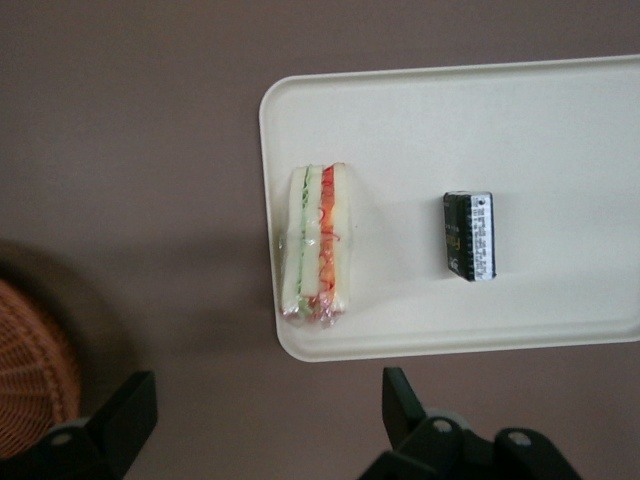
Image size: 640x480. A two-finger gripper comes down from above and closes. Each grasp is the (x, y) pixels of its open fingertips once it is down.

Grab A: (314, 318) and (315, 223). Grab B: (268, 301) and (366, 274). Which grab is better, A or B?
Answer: B

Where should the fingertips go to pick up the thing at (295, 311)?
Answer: [[266, 267], [363, 276]]

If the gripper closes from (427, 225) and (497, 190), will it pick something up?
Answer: Yes

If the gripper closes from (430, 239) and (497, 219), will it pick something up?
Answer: Yes

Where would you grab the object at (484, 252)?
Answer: [[426, 255], [503, 217]]

